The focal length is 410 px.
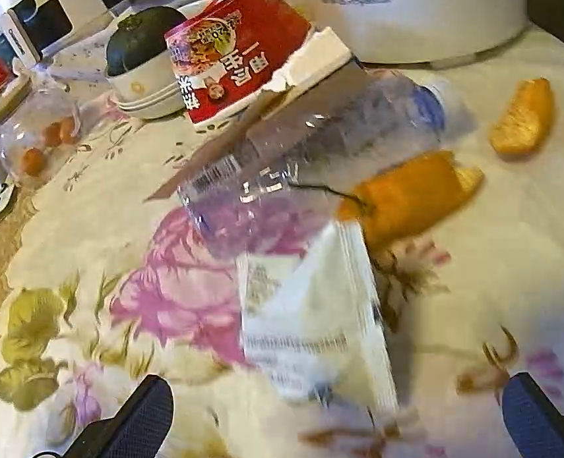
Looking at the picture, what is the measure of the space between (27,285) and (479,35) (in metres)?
0.480

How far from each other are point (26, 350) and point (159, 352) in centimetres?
17.0

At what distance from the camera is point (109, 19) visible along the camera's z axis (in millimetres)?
587

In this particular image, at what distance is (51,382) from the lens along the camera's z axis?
0.265 metres

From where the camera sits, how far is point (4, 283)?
0.390 metres

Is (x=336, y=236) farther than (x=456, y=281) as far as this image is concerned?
No

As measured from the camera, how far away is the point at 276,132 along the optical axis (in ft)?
0.754

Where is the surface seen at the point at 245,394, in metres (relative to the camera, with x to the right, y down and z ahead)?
(-0.020, 0.084, 0.197)

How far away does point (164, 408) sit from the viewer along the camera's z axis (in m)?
0.102

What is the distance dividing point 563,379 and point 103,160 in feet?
1.560

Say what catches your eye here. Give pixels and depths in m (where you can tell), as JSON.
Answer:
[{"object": "red noodle cup", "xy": [234, 60], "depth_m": 0.293}, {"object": "crushed clear plastic bottle", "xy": [313, 145]}, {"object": "crumpled white wrapper", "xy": [316, 321], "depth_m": 0.163}]

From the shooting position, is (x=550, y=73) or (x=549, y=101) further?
(x=550, y=73)

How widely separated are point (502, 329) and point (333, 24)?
274 mm

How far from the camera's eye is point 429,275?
197 millimetres

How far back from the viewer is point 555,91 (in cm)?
24.3

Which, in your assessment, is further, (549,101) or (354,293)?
(549,101)

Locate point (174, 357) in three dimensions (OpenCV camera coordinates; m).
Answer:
(-0.066, 0.075, 0.231)

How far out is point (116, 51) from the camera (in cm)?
39.6
